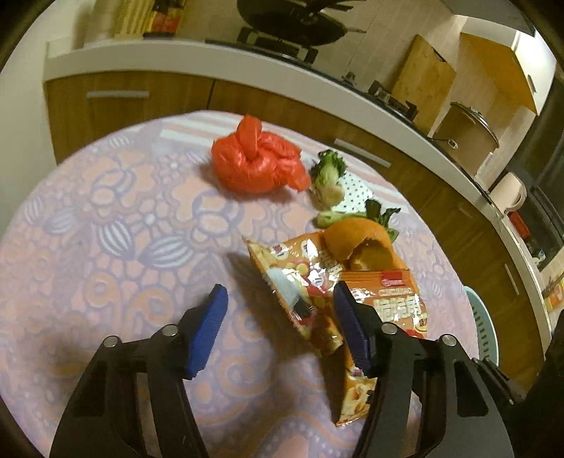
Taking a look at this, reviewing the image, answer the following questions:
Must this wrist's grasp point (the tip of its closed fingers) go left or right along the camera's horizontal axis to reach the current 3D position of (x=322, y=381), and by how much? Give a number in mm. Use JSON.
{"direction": "right", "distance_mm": 26}

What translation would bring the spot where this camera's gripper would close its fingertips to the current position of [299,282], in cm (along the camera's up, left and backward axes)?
(0.4, -1.1, -0.6)

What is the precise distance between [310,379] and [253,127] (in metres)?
0.20

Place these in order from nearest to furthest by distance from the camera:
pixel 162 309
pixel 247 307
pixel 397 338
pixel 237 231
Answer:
1. pixel 397 338
2. pixel 162 309
3. pixel 247 307
4. pixel 237 231

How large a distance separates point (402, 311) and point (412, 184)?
443mm

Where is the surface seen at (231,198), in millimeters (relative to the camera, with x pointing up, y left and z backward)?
(31, 44, -184)

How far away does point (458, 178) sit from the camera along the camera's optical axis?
0.43 m

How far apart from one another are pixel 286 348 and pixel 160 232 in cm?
11.6

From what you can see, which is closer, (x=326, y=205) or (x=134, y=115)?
(x=326, y=205)

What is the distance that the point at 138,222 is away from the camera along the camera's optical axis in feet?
0.44

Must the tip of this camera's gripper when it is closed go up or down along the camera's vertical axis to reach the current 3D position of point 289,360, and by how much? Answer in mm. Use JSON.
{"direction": "down", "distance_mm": 45}

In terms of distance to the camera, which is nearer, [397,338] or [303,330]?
[397,338]

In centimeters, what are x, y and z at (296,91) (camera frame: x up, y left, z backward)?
(22.2, -2.3, -28.7)

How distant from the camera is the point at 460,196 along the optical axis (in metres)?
0.49

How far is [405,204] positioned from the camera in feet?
1.07

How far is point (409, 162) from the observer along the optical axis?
16.06 inches

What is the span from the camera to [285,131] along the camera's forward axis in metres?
0.30

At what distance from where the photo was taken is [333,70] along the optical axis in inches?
27.29

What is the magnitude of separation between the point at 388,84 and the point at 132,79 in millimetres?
969

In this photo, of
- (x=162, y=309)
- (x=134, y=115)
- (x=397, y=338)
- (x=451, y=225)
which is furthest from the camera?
(x=451, y=225)

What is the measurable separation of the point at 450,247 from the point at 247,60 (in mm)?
960

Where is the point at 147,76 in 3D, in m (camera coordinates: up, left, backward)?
(0.252, 0.216, -0.228)

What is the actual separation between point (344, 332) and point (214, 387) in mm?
77

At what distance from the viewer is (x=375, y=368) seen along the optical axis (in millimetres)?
62

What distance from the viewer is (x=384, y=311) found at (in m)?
0.13

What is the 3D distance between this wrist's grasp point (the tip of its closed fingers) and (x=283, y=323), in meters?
0.03
